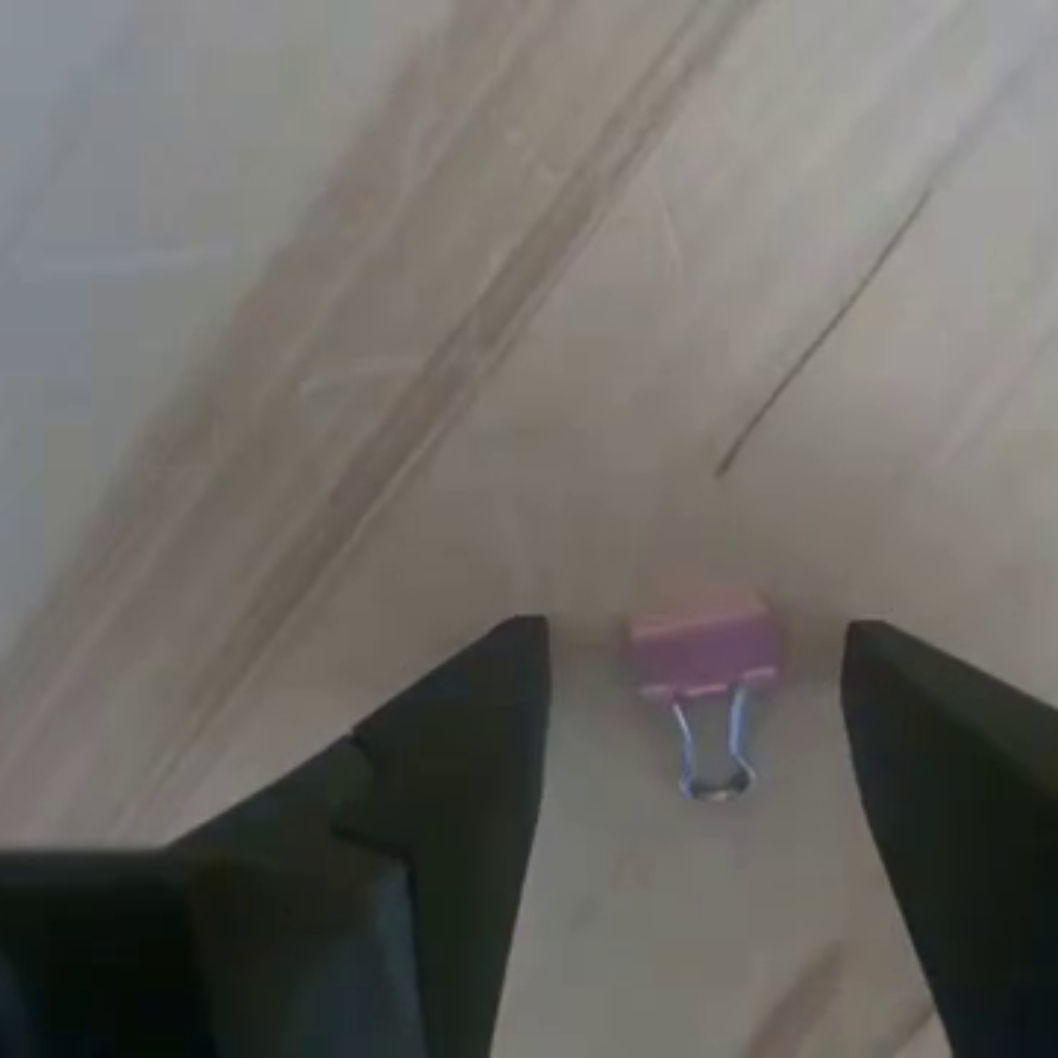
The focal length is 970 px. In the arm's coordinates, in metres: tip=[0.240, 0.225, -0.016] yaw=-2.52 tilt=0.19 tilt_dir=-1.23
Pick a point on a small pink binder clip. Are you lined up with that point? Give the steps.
Small pink binder clip: pixel (700, 662)
Where the gripper would land: (703, 688)
Offset right in the picture ≈ -0.002 m
Offset up in the picture ≈ 0.005 m
Picture right, in the arm's axes = (cos(yaw), sin(yaw)) = (cos(-2.52), sin(-2.52)) = (-0.813, -0.582)
Picture up, in the arm's axes = (-sin(yaw), cos(yaw)) = (0.582, -0.813)
Move = offset right * picture right + offset up * picture up = -0.002 * (-0.813, -0.582) + 0.005 * (0.582, -0.813) = (0.005, -0.003) m
New position = tip + move = (0.240, 0.225) + (0.005, -0.003) = (0.245, 0.222) m
Distance to move = sqrt(0.005^2 + (-0.003)^2) = 0.006 m
Lined up (within 0.02 m)? 0.006 < 0.02, so yes
